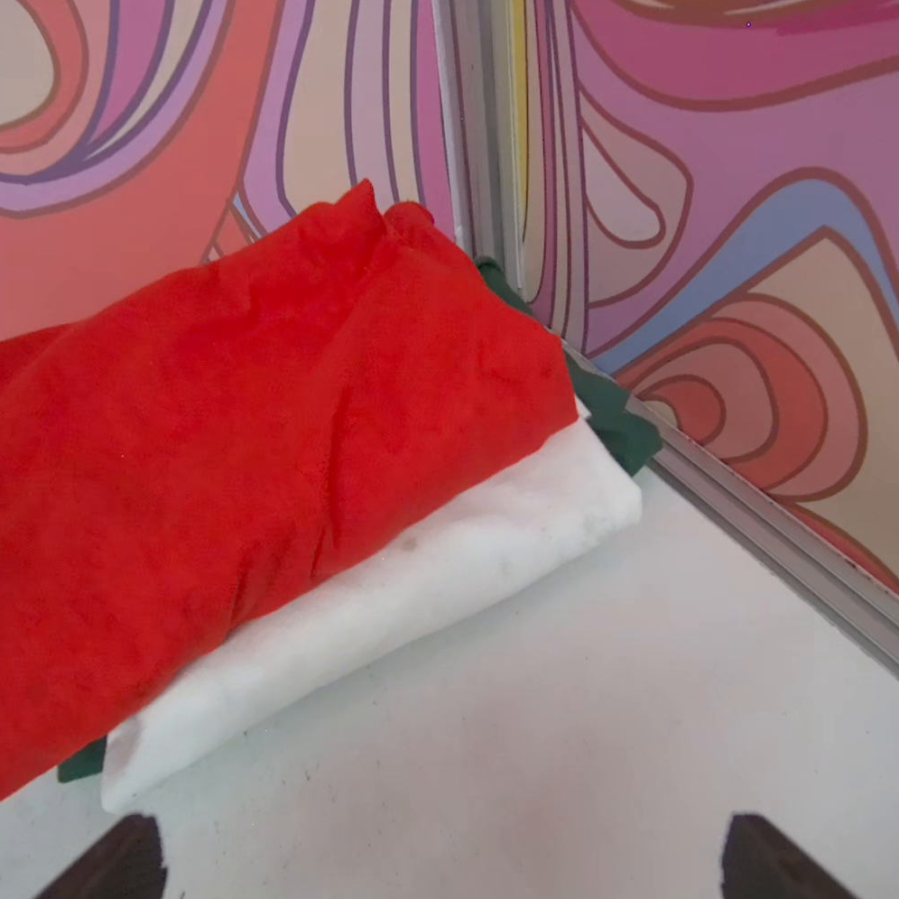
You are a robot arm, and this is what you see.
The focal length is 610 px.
Q1. Which is nearer the gripper: the dark green t-shirt at (x=619, y=421), or the folded bright red t-shirt at (x=211, y=487)?
A) the folded bright red t-shirt
B) the dark green t-shirt
A1. A

Q2. Work out how far the gripper fingertips are from the folded white t-shirt at (x=398, y=600).
A) 544 millimeters
B) 132 millimeters
C) 268 millimeters
D) 65 millimeters
A2. B

